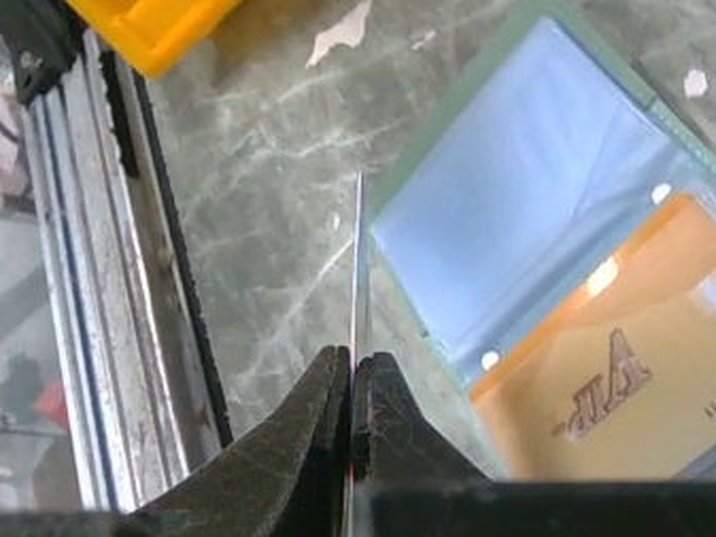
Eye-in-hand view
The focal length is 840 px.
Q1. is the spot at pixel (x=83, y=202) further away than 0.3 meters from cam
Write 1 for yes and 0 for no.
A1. 1

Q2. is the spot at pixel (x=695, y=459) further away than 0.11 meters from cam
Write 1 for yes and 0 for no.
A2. 1

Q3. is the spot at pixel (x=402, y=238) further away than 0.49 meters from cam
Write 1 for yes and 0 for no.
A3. 0

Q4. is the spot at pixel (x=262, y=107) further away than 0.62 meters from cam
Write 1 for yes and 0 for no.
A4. 0

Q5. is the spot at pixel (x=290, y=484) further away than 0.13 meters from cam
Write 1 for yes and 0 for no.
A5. 0

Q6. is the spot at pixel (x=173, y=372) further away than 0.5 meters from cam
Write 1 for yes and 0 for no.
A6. 0

